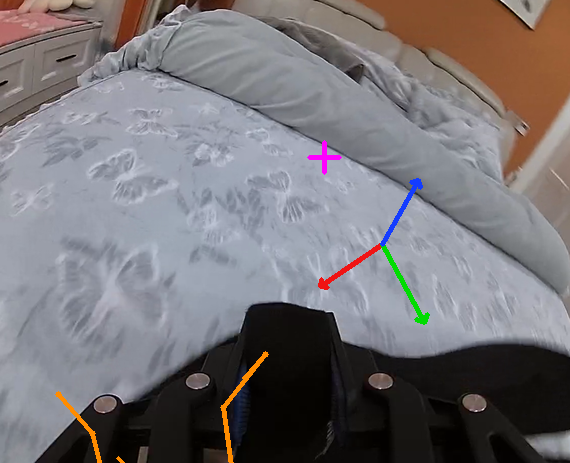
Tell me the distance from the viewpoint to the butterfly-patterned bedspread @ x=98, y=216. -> 33.2 cm
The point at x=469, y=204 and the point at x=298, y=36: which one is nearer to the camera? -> the point at x=469, y=204
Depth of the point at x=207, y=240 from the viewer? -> 38.2 cm
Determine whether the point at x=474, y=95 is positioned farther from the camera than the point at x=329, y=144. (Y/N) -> Y
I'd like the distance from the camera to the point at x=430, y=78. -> 141.4 cm
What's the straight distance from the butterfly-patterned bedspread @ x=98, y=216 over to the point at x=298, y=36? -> 98.7 cm
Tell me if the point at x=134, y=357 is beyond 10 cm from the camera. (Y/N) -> Y
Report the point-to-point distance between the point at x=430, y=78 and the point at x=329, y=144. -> 109.5 cm
